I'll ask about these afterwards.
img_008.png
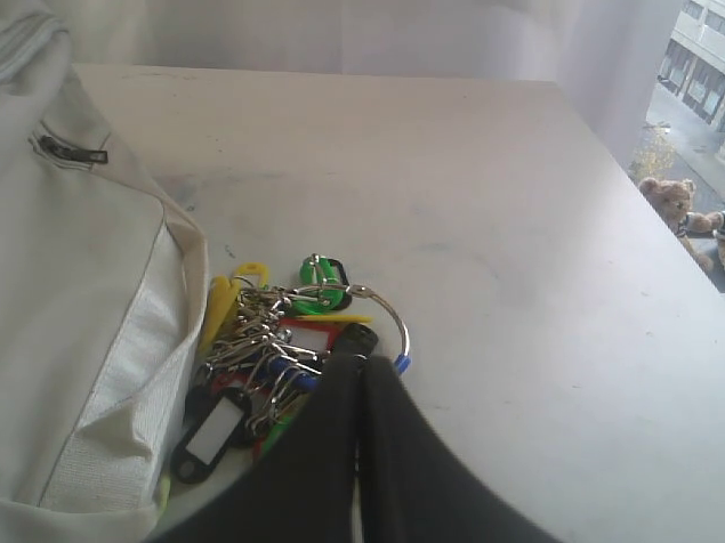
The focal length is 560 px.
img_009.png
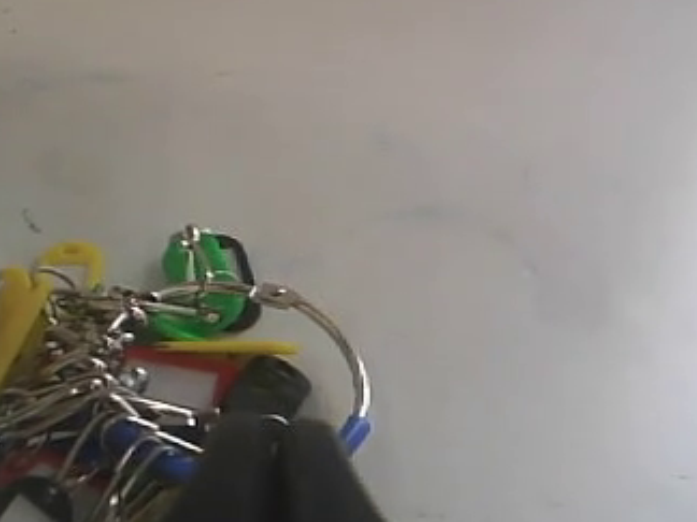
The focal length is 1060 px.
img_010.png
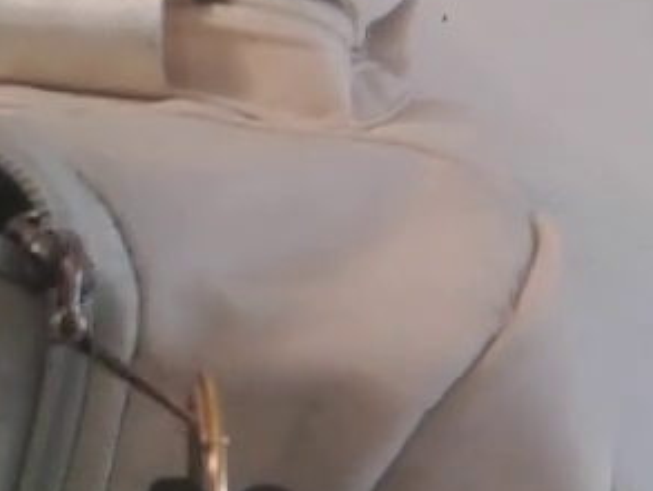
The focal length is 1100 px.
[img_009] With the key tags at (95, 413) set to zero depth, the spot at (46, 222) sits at 9.1 centimeters.
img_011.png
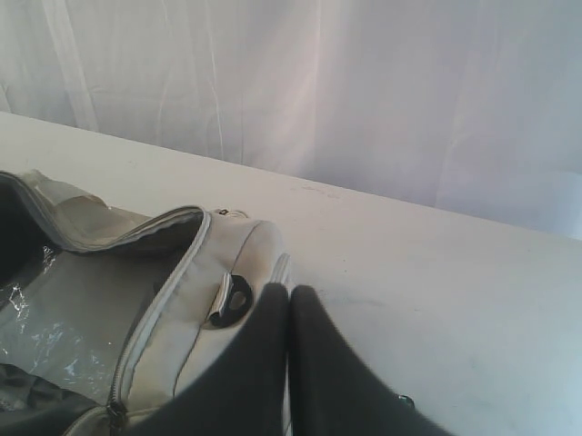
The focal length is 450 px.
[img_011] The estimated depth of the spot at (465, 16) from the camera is 64.7 centimeters.
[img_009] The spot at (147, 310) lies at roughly 34.3 centimeters from the camera.
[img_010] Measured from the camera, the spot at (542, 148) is 38.2 centimeters away.
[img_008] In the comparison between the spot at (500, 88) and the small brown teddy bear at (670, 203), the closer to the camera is the spot at (500, 88).
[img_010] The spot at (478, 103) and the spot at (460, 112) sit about 0.9 centimeters from each other.
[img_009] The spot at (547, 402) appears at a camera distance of 35.3 centimeters.
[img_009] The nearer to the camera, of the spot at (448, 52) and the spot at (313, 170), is the spot at (313, 170).
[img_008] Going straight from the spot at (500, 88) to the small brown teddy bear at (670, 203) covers 94.5 centimeters.
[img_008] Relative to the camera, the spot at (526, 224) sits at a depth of 45.4 centimeters.
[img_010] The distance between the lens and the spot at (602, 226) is 38.1 centimeters.
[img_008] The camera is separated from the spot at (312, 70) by 74.9 centimeters.
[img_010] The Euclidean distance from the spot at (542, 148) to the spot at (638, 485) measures 11.4 centimeters.
